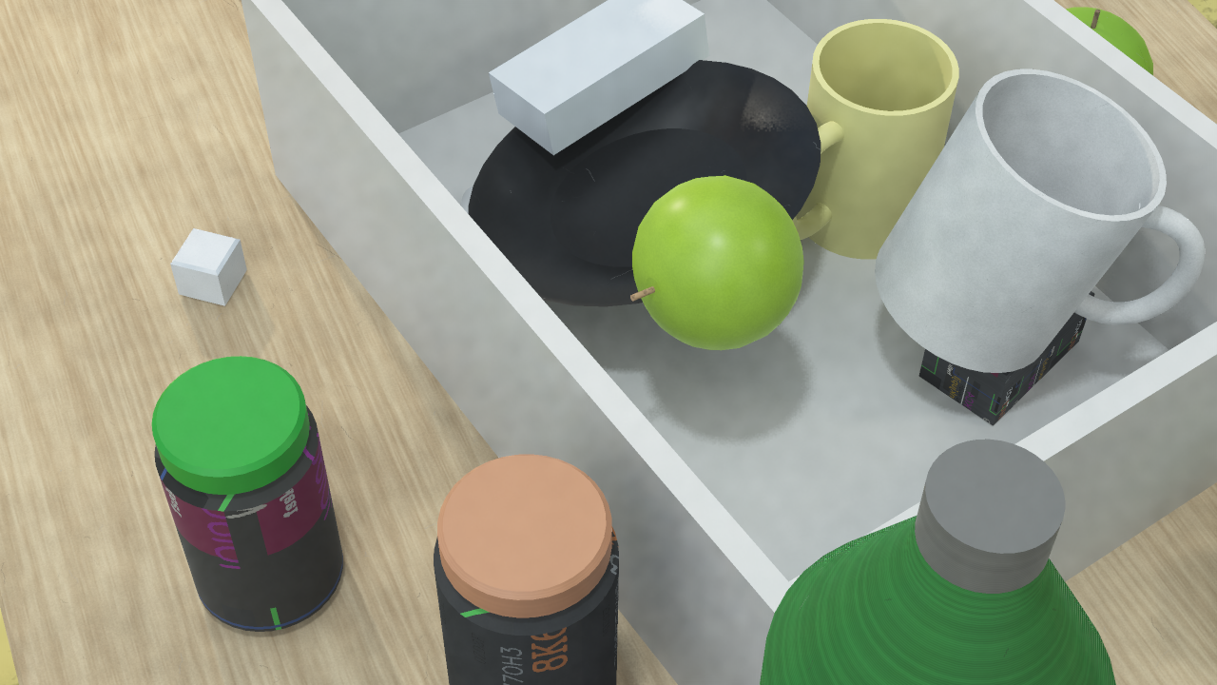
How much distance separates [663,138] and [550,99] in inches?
2.39

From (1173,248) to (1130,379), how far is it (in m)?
0.15

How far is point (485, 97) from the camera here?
2.984 feet

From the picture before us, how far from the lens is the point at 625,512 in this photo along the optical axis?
65.6 cm

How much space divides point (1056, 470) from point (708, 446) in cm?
17.9

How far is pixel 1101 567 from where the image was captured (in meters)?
0.73

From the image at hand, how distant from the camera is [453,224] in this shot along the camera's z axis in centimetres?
68.9

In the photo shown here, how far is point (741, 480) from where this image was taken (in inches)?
29.63

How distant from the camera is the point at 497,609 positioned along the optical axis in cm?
56.3

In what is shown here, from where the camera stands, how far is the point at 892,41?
813mm

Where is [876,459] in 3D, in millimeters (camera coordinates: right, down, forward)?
(118, 51, 761)

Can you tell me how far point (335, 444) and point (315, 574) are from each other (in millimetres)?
92

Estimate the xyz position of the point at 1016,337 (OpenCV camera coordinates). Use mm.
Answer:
(169, -2, 716)

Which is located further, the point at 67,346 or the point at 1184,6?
the point at 1184,6

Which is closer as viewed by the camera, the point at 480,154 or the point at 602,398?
the point at 602,398

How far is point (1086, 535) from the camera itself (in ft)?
2.29
